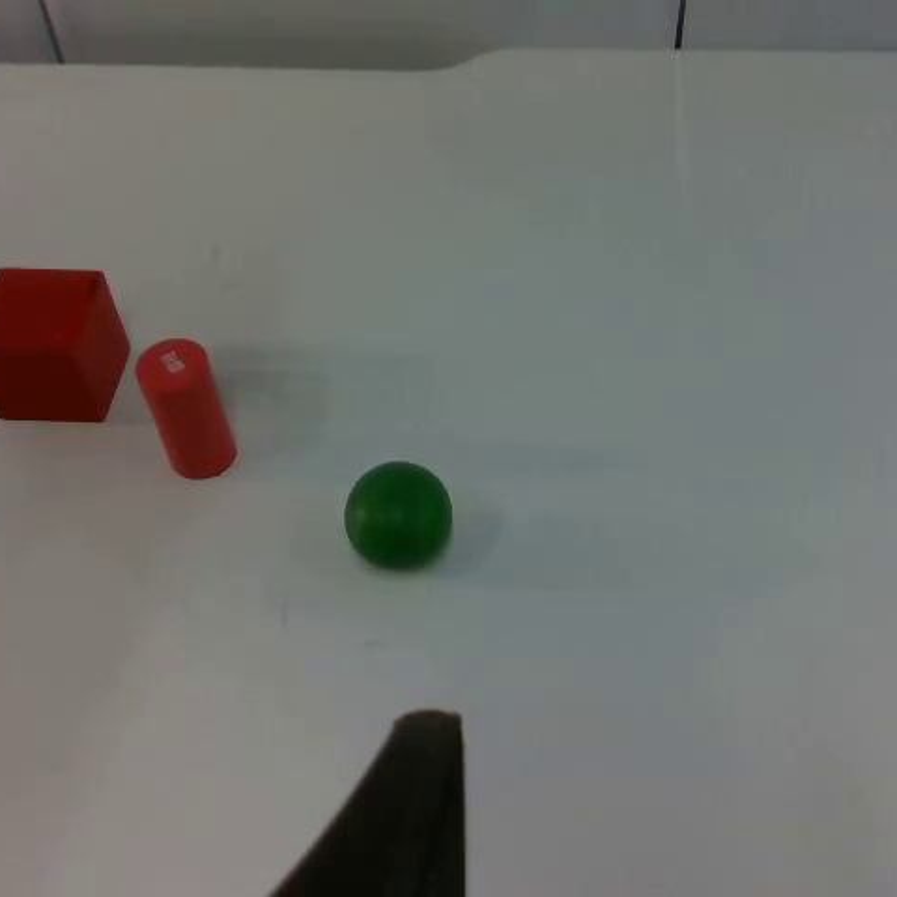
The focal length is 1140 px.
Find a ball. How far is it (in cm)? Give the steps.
Pixel: (400, 514)
Endpoints: (398, 462), (398, 570)
Apparent size = 570 − 462 = 108 px
True size ≈ 4.3 cm
Distance from the camera = focal length × true size / apparent size = 1140 × 4.3 / 108 = 45.4 cm
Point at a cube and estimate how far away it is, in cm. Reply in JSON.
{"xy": [47, 346], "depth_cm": 48.2}
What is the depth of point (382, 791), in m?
0.096
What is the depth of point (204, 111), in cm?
67.7
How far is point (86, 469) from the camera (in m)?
0.500
